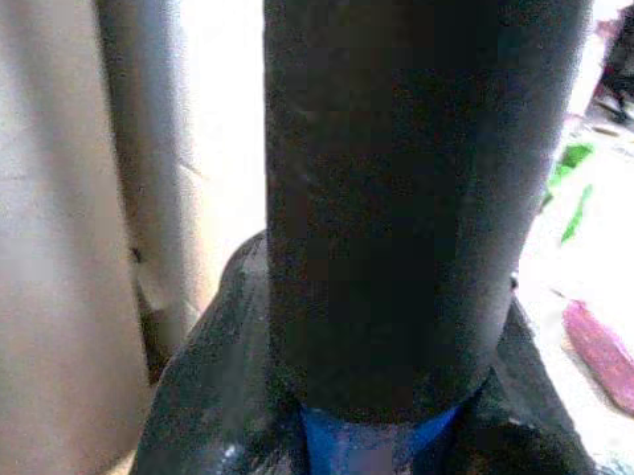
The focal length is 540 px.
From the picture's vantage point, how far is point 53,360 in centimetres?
59.7

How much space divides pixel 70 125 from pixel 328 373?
1.565ft

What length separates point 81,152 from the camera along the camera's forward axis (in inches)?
19.22

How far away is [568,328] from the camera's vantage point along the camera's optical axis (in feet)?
3.729

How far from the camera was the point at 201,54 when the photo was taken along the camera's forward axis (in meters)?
0.519

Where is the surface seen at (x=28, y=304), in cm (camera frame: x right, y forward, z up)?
(-28.6, 53.1, -6.6)

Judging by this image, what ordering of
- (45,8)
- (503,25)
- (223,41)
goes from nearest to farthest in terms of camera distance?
(503,25) → (45,8) → (223,41)

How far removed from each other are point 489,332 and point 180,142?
589 millimetres

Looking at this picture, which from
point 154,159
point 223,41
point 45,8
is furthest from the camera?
point 154,159

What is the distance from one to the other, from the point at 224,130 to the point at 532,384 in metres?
0.509

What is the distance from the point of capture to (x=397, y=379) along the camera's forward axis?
0.057 metres

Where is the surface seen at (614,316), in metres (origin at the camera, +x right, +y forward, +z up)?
(0.565, 1.036, -0.149)

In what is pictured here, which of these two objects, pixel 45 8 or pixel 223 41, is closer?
pixel 45 8

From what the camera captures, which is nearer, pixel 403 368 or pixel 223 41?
pixel 403 368

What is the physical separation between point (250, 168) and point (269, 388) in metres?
0.489

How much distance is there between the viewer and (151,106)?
56.6 centimetres

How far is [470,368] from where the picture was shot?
0.061 m

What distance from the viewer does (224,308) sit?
0.069m

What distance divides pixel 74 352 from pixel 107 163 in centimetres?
23.9

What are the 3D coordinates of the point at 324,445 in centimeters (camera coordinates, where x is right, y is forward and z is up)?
(0.1, 6.5, -2.4)

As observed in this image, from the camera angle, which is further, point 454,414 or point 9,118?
point 9,118

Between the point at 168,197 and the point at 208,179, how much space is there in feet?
0.256

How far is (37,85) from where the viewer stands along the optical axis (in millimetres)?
426
